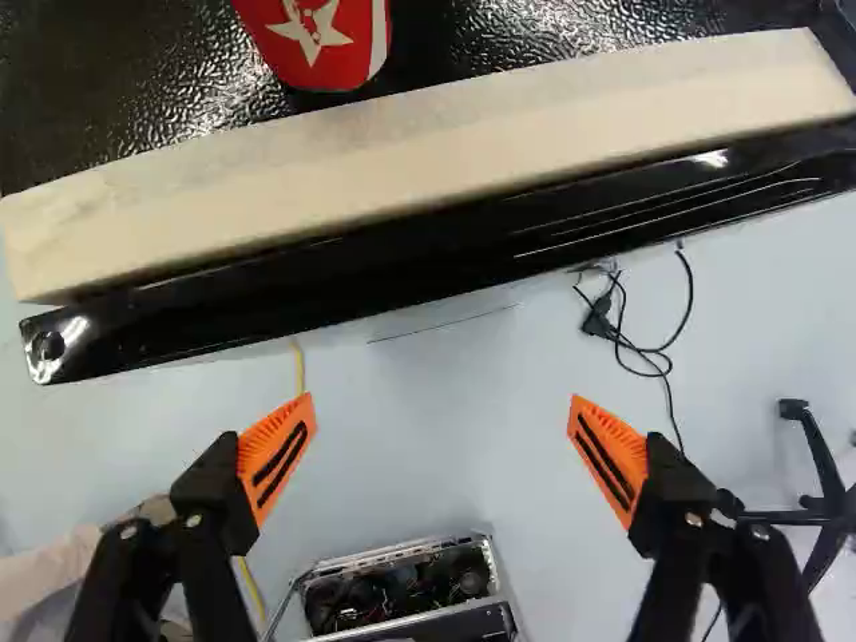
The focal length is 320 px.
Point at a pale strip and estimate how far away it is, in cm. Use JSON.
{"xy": [230, 193], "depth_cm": 14.1}
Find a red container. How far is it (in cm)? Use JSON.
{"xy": [328, 46], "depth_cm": 11.7}
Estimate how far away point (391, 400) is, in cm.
91.2
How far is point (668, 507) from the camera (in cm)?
10.9
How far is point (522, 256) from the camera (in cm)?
16.6
